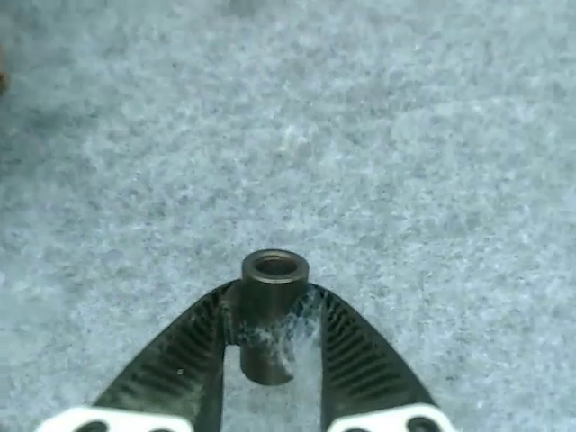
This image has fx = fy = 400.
i need the depth for point <185, 409>
Report lengths in centimetres. Answer: 7.8 cm
Which is at less depth: point <247, 288> or point <488, 255>? Answer: point <247, 288>
Give me the range from the camera to point <489, 88>. Report lengths in centimetres. Answer: 12.8 cm
Report the depth value at point <87, 181>. Report lengths in centimetres. Answer: 13.4 cm
Report the depth value at point <303, 162>. Report lengths in centimetres. Answer: 13.2 cm
